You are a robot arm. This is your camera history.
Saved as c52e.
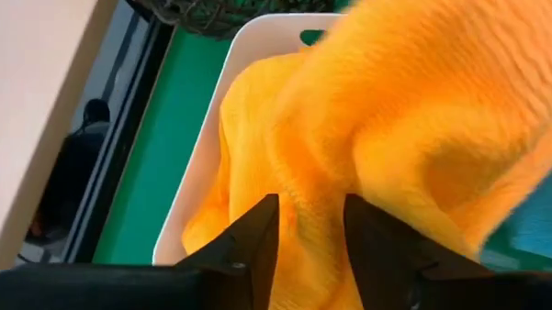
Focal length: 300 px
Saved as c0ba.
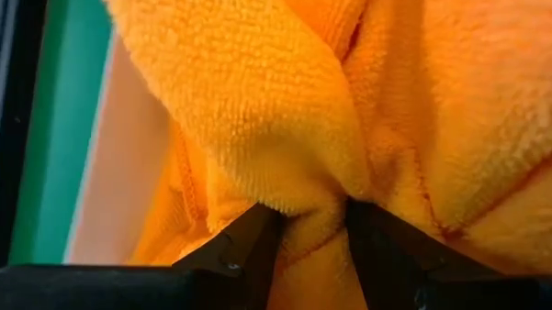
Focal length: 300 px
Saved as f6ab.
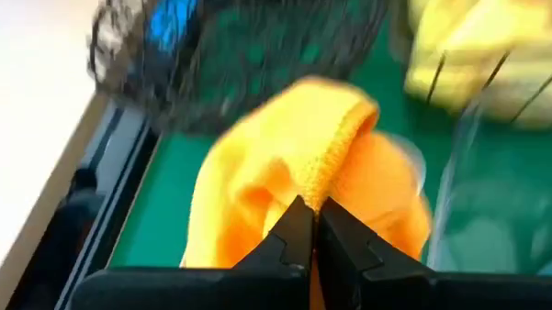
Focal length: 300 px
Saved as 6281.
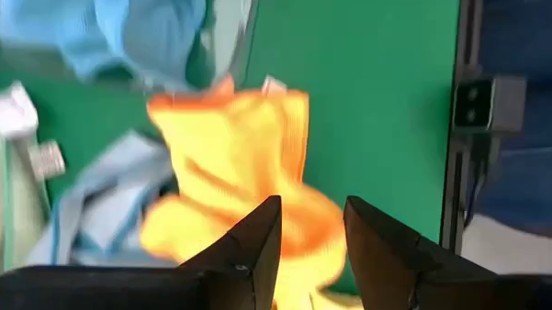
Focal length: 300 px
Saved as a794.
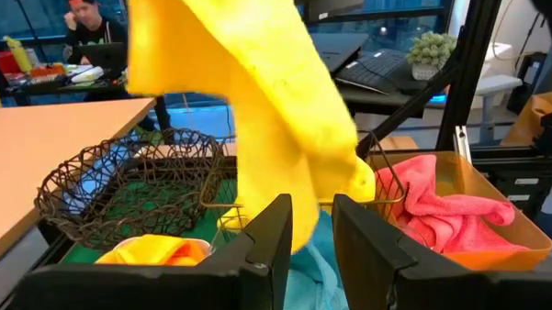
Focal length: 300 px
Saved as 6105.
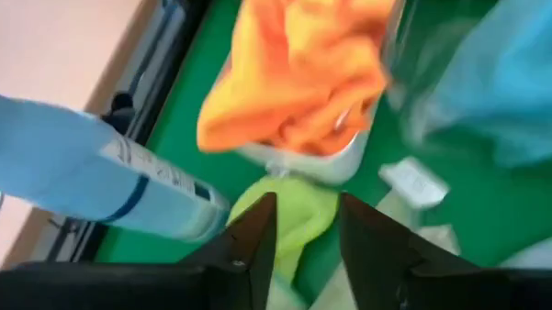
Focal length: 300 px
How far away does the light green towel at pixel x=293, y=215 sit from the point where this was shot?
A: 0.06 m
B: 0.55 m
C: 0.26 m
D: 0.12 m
C
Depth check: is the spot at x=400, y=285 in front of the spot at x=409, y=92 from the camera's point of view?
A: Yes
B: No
A
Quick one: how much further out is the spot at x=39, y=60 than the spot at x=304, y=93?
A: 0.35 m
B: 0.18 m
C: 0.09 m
A
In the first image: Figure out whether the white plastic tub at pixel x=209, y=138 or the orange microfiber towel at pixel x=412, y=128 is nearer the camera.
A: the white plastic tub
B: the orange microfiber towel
B
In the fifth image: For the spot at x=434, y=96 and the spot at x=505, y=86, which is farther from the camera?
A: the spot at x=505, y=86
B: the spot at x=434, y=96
A
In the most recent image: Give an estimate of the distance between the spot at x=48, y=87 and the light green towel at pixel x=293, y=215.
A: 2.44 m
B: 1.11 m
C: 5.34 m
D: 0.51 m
D
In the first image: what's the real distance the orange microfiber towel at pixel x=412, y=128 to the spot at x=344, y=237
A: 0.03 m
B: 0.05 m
B
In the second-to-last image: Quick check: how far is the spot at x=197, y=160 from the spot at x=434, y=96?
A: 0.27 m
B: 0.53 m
B
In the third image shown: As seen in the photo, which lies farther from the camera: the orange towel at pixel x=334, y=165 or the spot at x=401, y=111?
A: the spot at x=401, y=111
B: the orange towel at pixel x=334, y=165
A
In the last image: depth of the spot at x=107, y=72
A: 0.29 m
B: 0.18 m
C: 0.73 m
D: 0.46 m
D
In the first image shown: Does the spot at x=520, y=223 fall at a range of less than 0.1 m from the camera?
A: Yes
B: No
B
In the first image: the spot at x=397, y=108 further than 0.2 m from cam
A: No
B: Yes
A
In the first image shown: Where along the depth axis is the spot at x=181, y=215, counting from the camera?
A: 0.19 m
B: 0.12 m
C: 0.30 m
A
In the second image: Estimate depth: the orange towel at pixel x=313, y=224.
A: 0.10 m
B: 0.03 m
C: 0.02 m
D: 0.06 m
A
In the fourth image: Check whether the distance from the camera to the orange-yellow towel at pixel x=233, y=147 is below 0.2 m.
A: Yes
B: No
B
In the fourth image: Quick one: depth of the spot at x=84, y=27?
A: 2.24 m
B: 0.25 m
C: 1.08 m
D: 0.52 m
B
